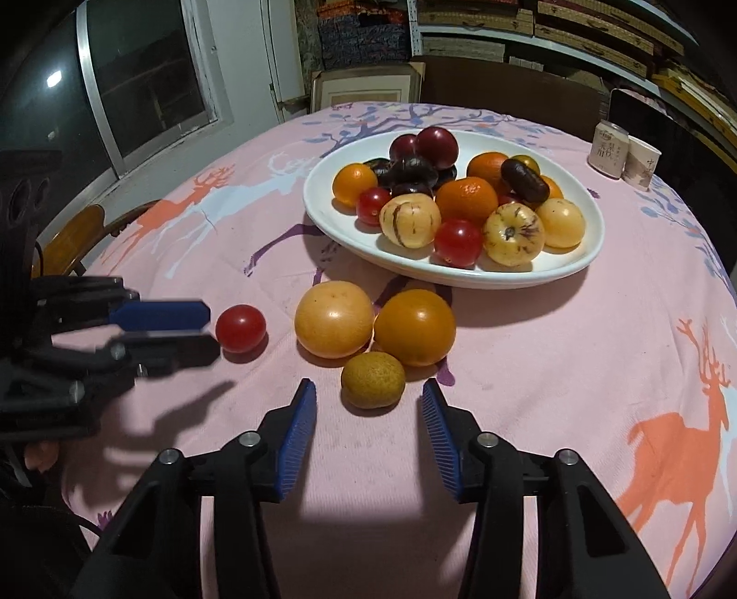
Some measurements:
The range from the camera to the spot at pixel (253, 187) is 28.9 centimeters.
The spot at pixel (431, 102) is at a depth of 104.7 centimeters.
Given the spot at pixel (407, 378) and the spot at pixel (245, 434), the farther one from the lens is the spot at pixel (407, 378).
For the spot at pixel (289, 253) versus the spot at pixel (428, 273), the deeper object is the spot at pixel (289, 253).
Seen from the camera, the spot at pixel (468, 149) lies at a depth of 27.6 centimeters.
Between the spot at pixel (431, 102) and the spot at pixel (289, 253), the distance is 131.8 centimeters.
